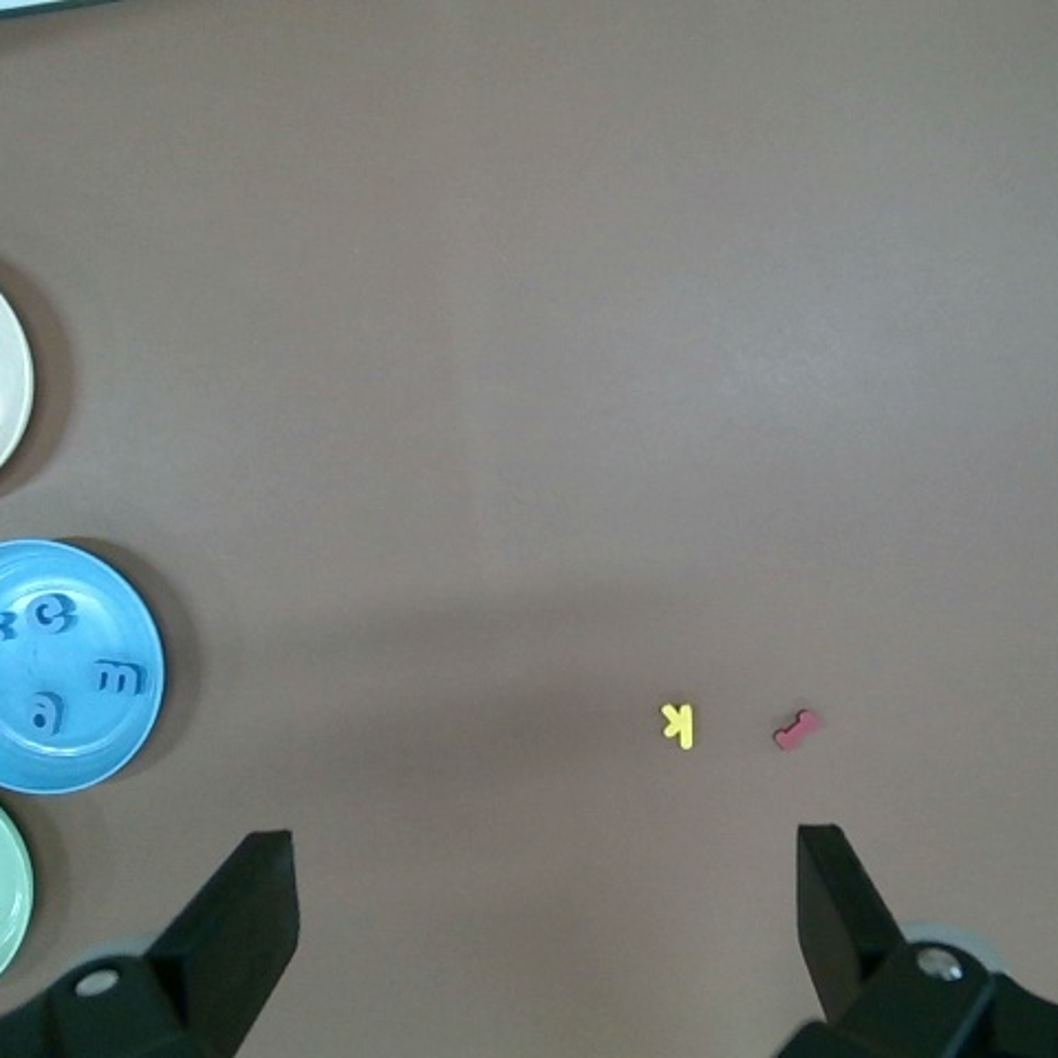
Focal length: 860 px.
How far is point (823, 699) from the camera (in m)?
0.637
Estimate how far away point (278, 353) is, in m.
0.640
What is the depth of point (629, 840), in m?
0.656
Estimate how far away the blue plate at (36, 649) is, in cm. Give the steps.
True span ≈ 19.6 cm
Opposite edges: (39, 541), (39, 792)
Span in pixels = 792 - 541 = 251 px
Distance from the camera = focal length * true span / span in pixels = 860 * 19.6 / 251 = 67.2 cm
